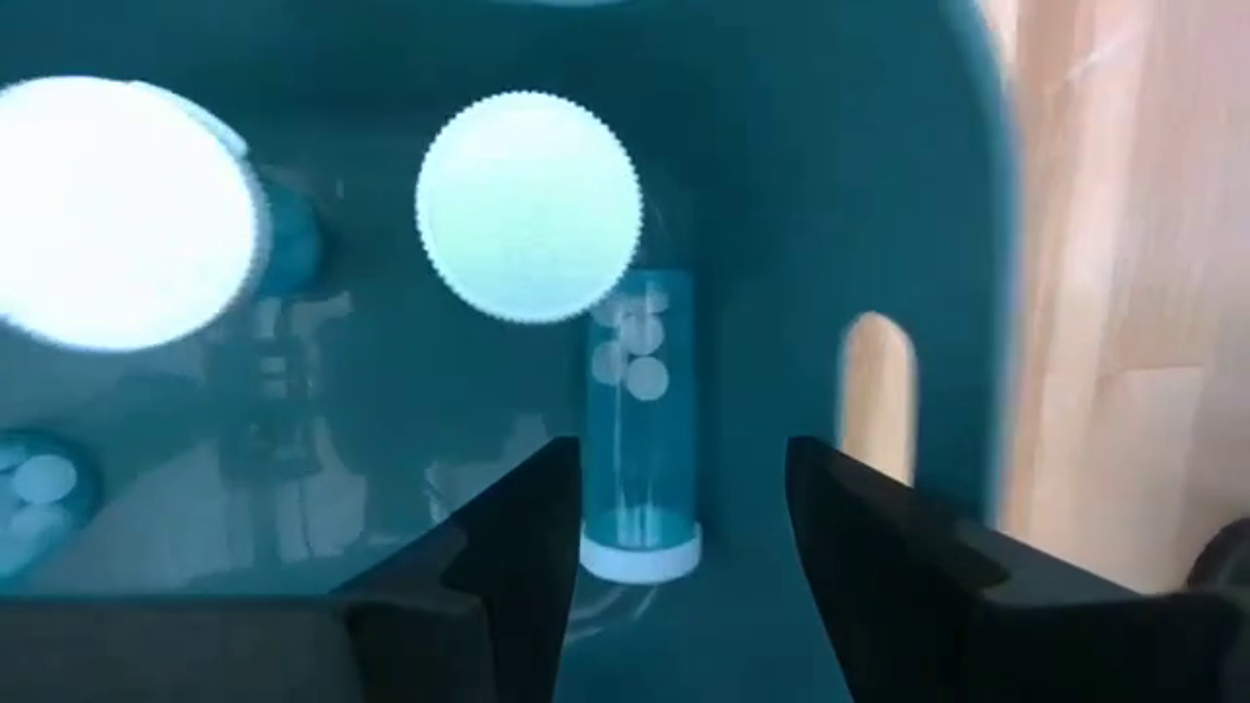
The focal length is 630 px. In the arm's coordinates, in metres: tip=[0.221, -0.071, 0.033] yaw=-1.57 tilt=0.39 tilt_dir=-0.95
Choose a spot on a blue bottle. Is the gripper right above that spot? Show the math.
Blue bottle: pixel (639, 528)
Going straight down, the gripper lands at: (665, 451)
Gap right in the picture ≈ -0.006 m
Gap up in the picture ≈ -0.014 m
Picture right, in the arm's axes = (cos(yaw), sin(yaw)) = (cos(-1.57), sin(-1.57)) = (0.001, -1.000)
Picture up, in the arm's axes = (-sin(yaw), cos(yaw)) = (1.000, 0.001)
Move = gap right · picture right + gap up · picture up = -0.006 · (0.001, -1.000) + (-0.014) · (1.000, 0.001) = (-0.014, 0.006) m
Goal = tip + move = (0.221, -0.071) + (-0.014, 0.006) = (0.207, -0.065) m
Distance to move = √((-0.014)² + 0.006²) = 0.015 m
Lined up (within 0.02 m)? 0.015 < 0.02, so yes
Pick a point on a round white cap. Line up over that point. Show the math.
Round white cap: pixel (131, 211)
Going straight down, the gripper lands at: (665, 451)
Gap right in the picture ≈ -0.070 m
Gap up in the picture ≈ 0.039 m
Picture right, in the arm's axes = (cos(yaw), sin(yaw)) = (cos(-1.57), sin(-1.57)) = (0.001, -1.000)
Picture up, in the arm's axes = (-sin(yaw), cos(yaw)) = (1.000, 0.001)
Move = gap right · picture right + gap up · picture up = -0.070 · (0.001, -1.000) + 0.039 · (1.000, 0.001) = (0.039, 0.070) m
Goal = tip + move = (0.221, -0.071) + (0.039, 0.070) = (0.260, -0.001) m
Distance to move = √(0.039² + 0.070²) = 0.080 m
Lined up before moving (within 0.02 m)? 0.080 ≥ 0.02, so no
